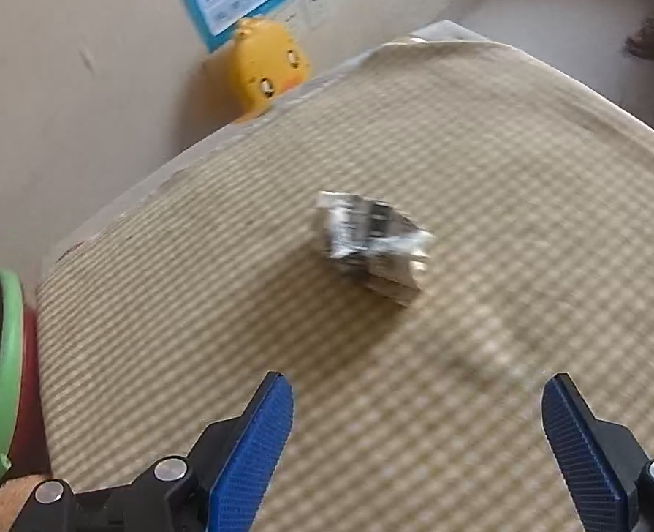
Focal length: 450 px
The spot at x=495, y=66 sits 14.6 inches from the camera.
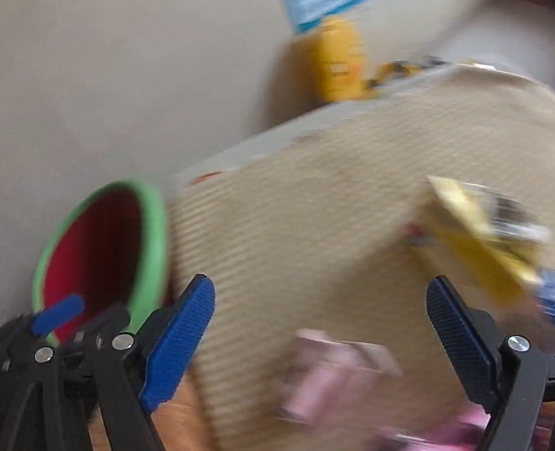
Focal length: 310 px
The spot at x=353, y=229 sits 10.9 inches from the camera.
